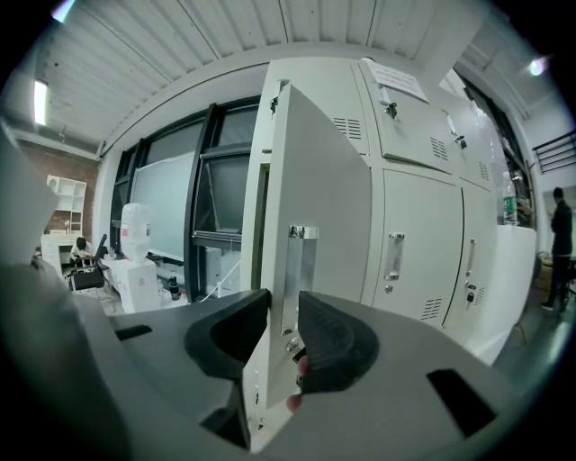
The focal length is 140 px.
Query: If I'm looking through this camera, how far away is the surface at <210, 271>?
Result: Approximately 1377 millimetres.
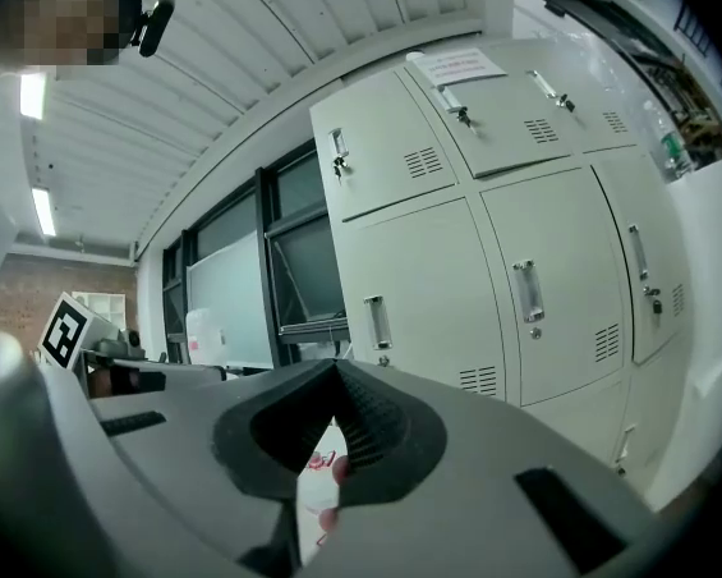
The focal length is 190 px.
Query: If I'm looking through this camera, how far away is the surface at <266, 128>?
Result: Approximately 1113 millimetres.
